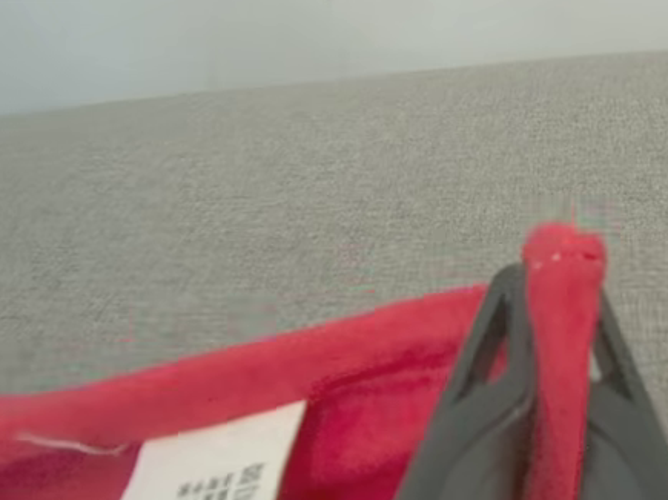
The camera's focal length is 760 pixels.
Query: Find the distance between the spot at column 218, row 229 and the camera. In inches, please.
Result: 11.2 in.
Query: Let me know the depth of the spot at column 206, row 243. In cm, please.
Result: 28.0 cm.
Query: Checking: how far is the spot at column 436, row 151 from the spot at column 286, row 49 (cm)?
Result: 31.0 cm.
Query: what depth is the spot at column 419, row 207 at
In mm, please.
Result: 263 mm.
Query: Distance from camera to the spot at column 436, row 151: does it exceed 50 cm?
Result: No.
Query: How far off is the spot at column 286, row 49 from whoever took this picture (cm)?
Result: 57.6 cm.
